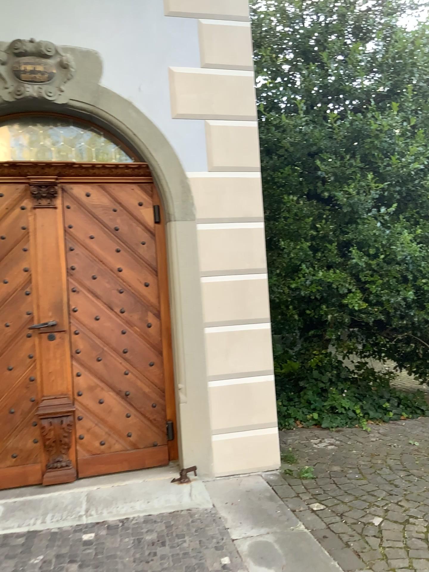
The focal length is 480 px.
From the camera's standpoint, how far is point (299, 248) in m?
4.28

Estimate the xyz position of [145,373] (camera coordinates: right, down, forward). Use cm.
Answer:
(-49, 67, 343)

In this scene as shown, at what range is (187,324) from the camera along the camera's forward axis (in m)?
3.33

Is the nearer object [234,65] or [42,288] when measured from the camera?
[42,288]

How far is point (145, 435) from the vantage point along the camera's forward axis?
3.40m

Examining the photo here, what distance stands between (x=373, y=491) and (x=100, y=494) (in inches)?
67.8

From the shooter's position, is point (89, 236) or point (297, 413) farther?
point (297, 413)

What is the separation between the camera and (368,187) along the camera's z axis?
12.9 feet

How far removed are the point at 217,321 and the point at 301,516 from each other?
1333mm

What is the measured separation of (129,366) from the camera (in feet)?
11.1

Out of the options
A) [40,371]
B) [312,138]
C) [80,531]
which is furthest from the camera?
[312,138]

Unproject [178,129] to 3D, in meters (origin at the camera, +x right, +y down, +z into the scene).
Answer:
(-0.25, -1.07, 3.41)

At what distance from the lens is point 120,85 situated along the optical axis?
10.9 feet

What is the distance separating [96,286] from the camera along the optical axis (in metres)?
3.38

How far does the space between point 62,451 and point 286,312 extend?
7.71 ft

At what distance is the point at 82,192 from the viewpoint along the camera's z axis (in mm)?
3363

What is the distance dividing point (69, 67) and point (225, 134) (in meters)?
1.16

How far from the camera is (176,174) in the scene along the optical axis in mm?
3369

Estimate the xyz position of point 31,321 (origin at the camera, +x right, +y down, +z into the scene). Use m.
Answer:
(-1.22, 0.28, 3.21)

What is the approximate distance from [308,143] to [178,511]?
299 centimetres

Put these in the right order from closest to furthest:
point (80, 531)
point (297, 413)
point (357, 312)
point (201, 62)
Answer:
point (80, 531) → point (201, 62) → point (357, 312) → point (297, 413)

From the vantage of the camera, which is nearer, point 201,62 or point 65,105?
point 65,105

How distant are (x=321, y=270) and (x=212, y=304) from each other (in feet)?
4.40
